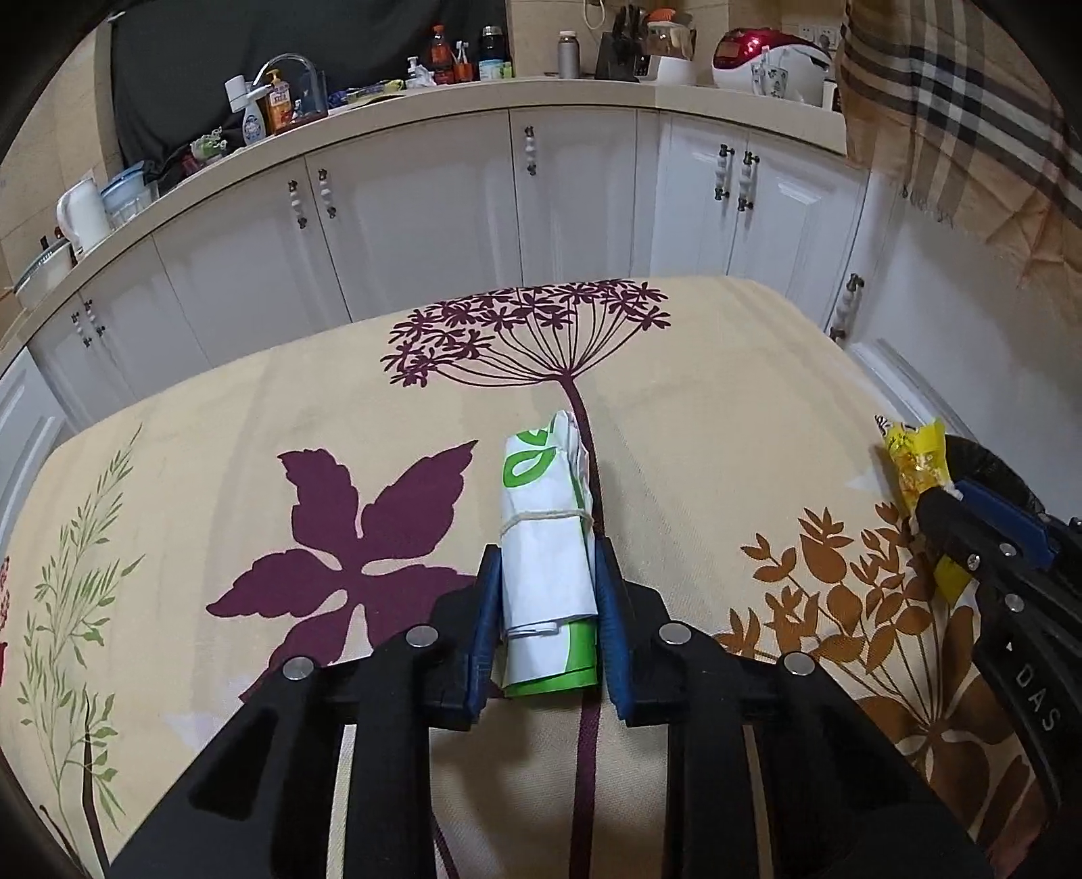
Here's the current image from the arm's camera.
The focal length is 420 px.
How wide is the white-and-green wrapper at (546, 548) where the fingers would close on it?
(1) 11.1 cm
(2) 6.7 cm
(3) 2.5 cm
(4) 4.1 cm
3
